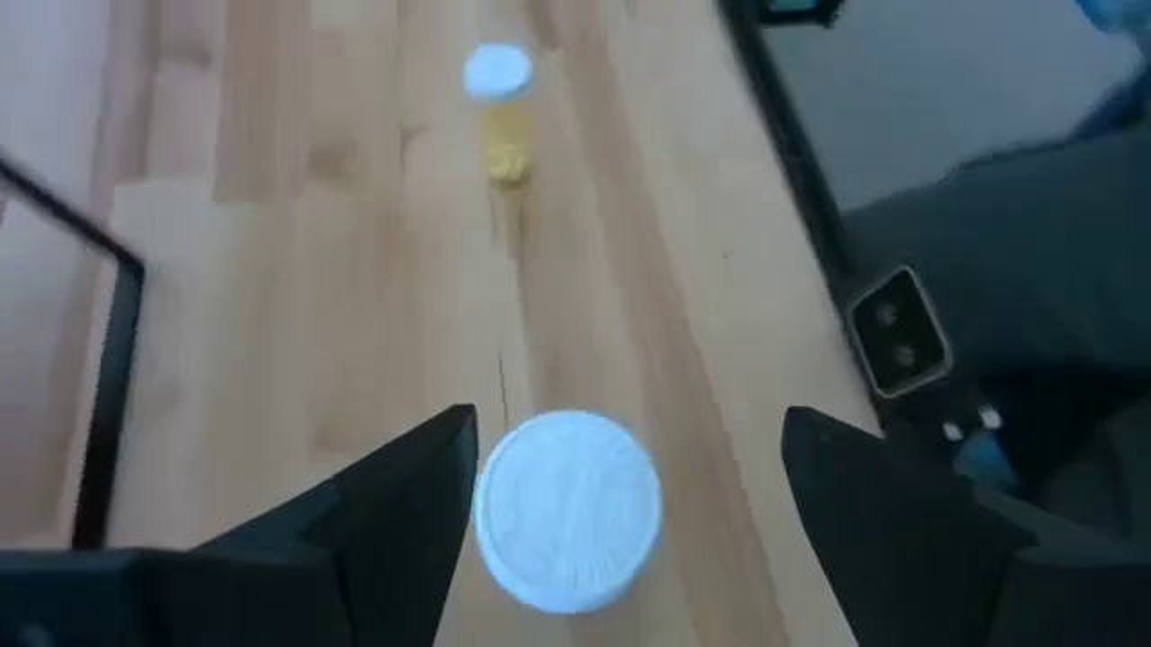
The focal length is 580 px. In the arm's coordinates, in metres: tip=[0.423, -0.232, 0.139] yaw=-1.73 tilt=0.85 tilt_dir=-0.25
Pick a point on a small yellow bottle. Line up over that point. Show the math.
Small yellow bottle: at (497, 70)
Going straight down, the gripper lands at: (614, 468)
Gap right in the image: about -0.038 m
Gap up in the image: about 0.159 m
Image right, in the arm's axes = (cos(yaw), sin(yaw)) = (cos(-1.73), sin(-1.73)) = (-0.159, -0.987)
Image up, in the arm's axes = (-sin(yaw), cos(yaw)) = (0.987, -0.159)
Move = gap right * image right + gap up * image up = -0.038 * (-0.159, -0.987) + 0.159 * (0.987, -0.159) = (0.163, 0.012) m
New position = tip + move = (0.423, -0.232) + (0.163, 0.012) = (0.586, -0.220) m
Distance to move = sqrt(0.163^2 + 0.012^2) = 0.163 m
Lined up to begin with (within 0.02 m)? 0.163 >= 0.02, so no
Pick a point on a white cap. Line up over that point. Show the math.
White cap: at (569, 505)
Going straight down, the gripper lands at: (614, 468)
Gap right in the image: about -0.011 m
Gap up in the image: about -0.009 m
Image right, in the arm's axes = (cos(yaw), sin(yaw)) = (cos(-1.73), sin(-1.73)) = (-0.159, -0.987)
Image up, in the arm's axes = (-sin(yaw), cos(yaw)) = (0.987, -0.159)
Move = gap right * image right + gap up * image up = -0.011 * (-0.159, -0.987) + (-0.009) * (0.987, -0.159) = (-0.007, 0.012) m
New position = tip + move = (0.423, -0.232) + (-0.007, 0.012) = (0.416, -0.220) m
Distance to move = sqrt((-0.007)^2 + 0.012^2) = 0.014 m
Lined up to begin with (within 0.02 m)? 0.014 < 0.02, so yes
